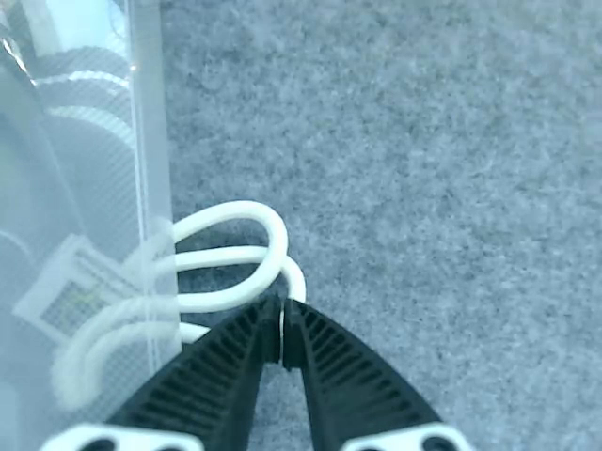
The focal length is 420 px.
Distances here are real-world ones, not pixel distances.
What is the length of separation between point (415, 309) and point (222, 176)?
7.8cm

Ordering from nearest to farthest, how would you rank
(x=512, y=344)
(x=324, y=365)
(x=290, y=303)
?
(x=324, y=365) < (x=290, y=303) < (x=512, y=344)

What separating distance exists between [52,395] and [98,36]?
0.357ft

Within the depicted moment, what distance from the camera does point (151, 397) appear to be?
8.3cm

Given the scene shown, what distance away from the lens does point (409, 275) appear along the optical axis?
0.141m

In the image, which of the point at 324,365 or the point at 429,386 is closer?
the point at 324,365

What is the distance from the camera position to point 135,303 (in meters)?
0.124

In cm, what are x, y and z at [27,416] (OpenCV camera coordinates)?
(-8.0, 5.4, 11.8)

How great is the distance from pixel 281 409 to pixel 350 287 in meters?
0.043

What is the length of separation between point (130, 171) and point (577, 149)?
152mm

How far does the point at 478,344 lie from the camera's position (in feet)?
0.457

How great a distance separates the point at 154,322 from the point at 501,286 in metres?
0.111

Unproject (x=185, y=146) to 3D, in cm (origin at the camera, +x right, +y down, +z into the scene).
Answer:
(-4.2, -2.7, 14.2)

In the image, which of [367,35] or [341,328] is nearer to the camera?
[341,328]

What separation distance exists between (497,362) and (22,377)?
14.3 cm

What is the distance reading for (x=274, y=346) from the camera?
0.377 ft

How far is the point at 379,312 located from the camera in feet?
0.456

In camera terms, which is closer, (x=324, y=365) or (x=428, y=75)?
(x=324, y=365)

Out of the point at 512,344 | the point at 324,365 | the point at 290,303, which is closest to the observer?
the point at 324,365

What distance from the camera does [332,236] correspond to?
0.464ft

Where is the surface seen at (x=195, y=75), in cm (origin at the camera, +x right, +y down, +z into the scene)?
(-4.0, -5.2, 14.6)

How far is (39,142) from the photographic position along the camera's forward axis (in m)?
0.126

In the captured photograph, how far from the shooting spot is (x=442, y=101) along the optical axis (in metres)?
0.151
